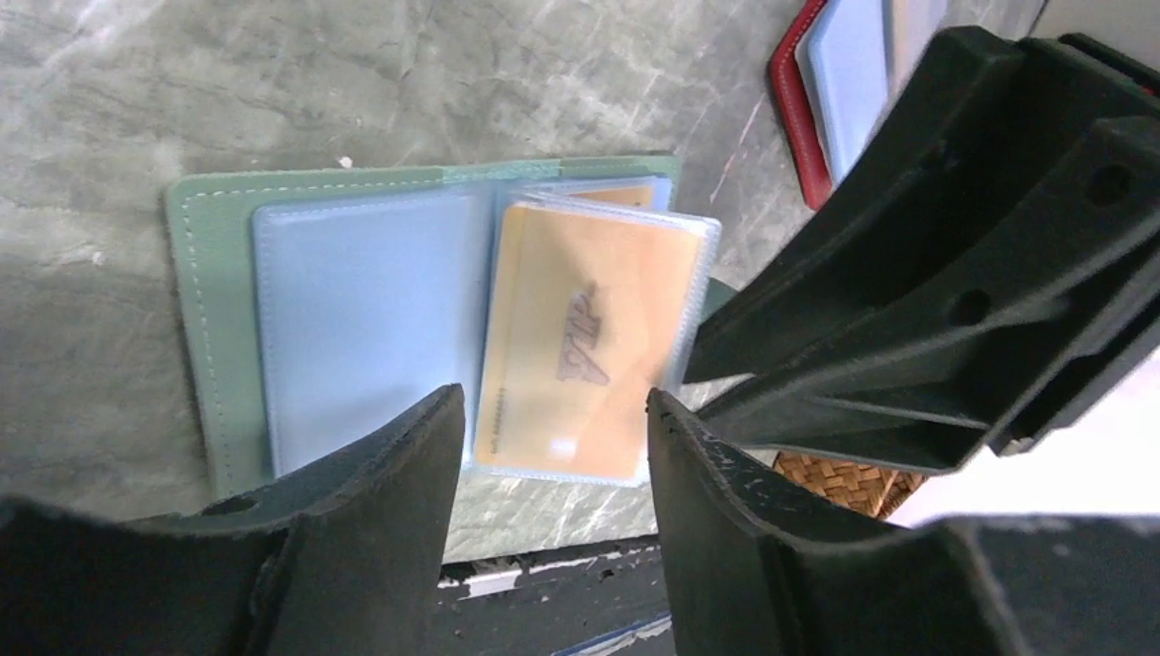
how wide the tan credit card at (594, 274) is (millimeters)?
54mm.

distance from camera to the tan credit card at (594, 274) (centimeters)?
16.7cm.

